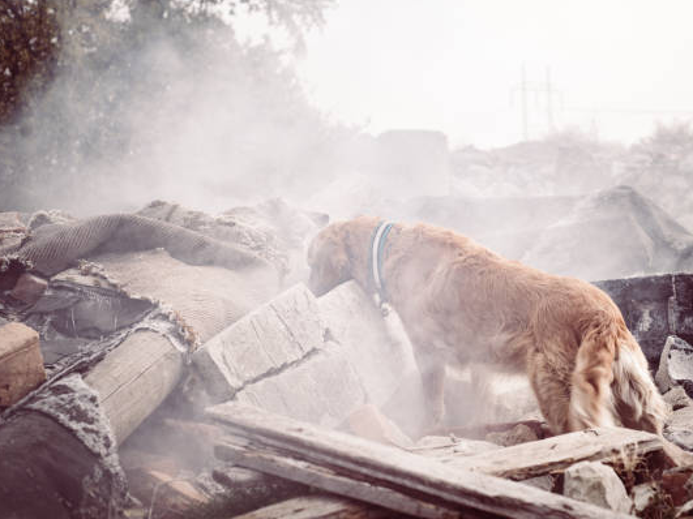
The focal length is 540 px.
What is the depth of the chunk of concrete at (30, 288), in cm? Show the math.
Endpoints: (38, 276), (18, 303)
Actual size: about 23.0 cm
Size in the image = sqrt((38 - 18)^2 + (303 - 276)^2) = 34 px
Distance from the camera = focal length * actual size / size in the image = 540 * 23.0 / 34 = 365.3 cm
